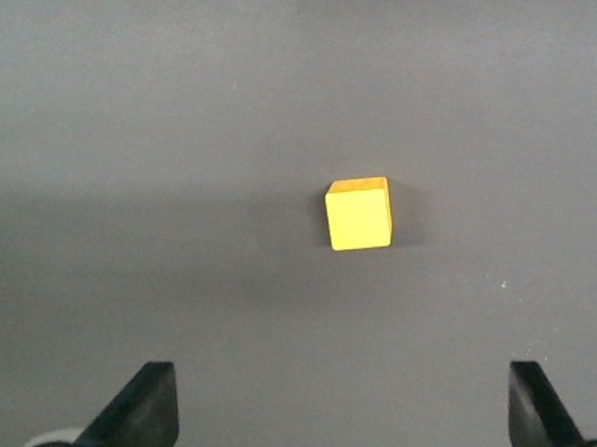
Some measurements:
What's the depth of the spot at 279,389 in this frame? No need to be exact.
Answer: Approximately 24 in.
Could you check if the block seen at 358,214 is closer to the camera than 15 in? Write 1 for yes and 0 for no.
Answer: 0
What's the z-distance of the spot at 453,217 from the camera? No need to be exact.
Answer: I'd say 20 in.
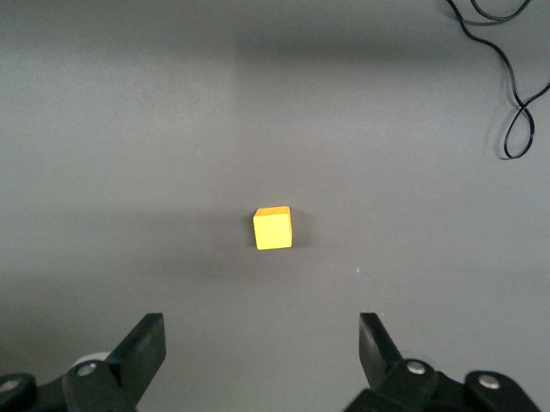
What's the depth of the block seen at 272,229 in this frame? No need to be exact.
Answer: Approximately 19 in.
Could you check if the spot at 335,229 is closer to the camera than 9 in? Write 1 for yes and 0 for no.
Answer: 0
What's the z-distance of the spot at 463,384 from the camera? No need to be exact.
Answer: I'd say 4 in.
